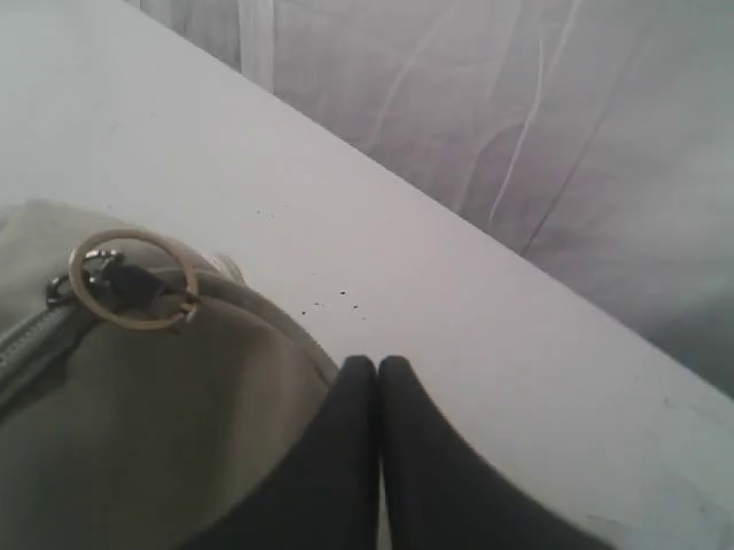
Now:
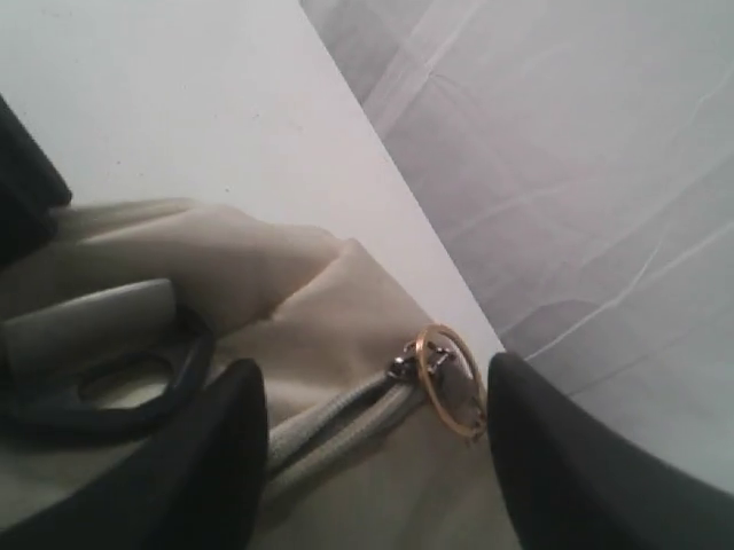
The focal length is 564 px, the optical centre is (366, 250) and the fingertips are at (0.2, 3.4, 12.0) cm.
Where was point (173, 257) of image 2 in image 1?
out of view
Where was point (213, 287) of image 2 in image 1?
out of view
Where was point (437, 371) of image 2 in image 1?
[104, 277]
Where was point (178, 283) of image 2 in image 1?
out of view
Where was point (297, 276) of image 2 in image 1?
out of view
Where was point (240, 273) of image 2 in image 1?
out of view
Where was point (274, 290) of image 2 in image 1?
out of view
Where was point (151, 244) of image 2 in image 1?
out of view
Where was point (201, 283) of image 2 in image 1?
out of view
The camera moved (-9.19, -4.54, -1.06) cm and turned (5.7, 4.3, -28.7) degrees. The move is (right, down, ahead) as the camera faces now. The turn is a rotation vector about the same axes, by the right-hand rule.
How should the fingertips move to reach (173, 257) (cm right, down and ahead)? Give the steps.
Same point in image 1: out of view, so can't triangulate
Estimated depth ≈ 13.5 cm
Right of the camera = (x − centre x) × depth ÷ focal length = (173 − 366) × 13.5 ÷ 564 = -4.6 cm
Down from the camera = (y − centre y) × depth ÷ focal length = (257 − 250) × 13.5 ÷ 564 = 0.2 cm
Offset = (right, down, depth) − fingertips = (-4.6, 0.2, 13.5) − (0.2, 3.4, 12.0) = (-4.8, -3.2, 1.5) cm
Between the fingers? no
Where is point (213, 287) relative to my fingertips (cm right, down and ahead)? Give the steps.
Same point in image 1: out of view, so can't triangulate
Estimated depth ≈ 13.9 cm
Right of the camera = (x − centre x) × depth ÷ focal length = (213 − 366) × 13.9 ÷ 564 = -3.8 cm
Down from the camera = (y − centre y) × depth ÷ focal length = (287 − 250) × 13.9 ÷ 564 = 0.9 cm
Offset = (right, down, depth) − fingertips = (-3.8, 0.9, 13.9) − (0.2, 3.4, 12.0) = (-4.0, -2.5, 1.9) cm
Between the fingers? no
